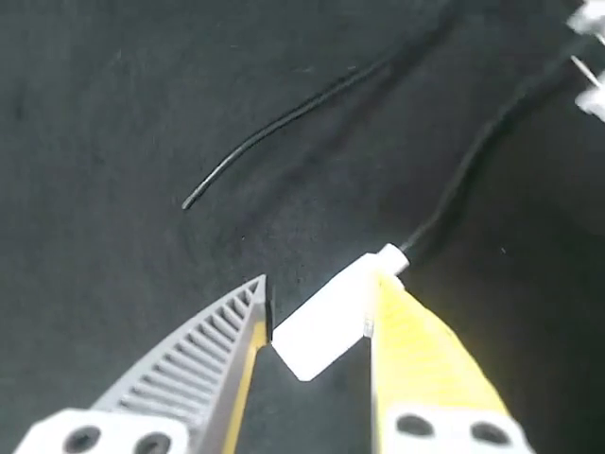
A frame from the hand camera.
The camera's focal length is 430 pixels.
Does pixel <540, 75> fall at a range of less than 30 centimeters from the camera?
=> yes
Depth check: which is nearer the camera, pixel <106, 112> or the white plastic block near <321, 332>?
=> the white plastic block near <321, 332>
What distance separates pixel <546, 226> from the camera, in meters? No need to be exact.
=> 0.17 meters
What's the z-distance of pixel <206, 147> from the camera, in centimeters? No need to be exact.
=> 18 centimeters
